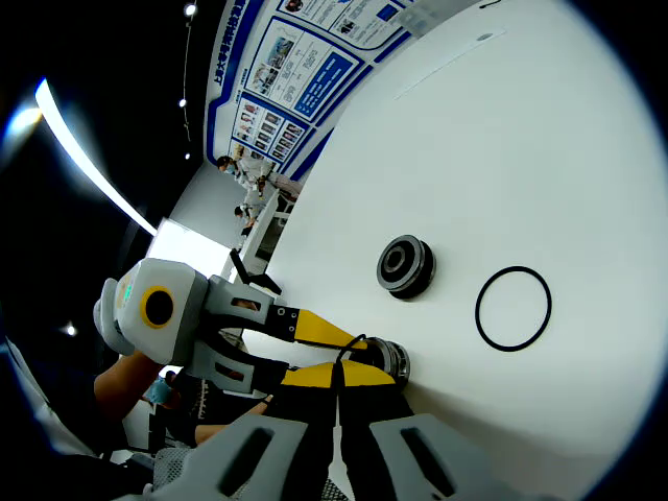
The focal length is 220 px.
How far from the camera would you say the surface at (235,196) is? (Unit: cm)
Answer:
384.0
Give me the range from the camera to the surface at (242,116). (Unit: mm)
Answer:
2413
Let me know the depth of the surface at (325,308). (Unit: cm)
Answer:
24.1
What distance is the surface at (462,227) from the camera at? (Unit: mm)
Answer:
131
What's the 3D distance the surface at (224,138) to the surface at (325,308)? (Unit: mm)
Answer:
3818
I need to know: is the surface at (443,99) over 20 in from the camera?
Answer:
No.
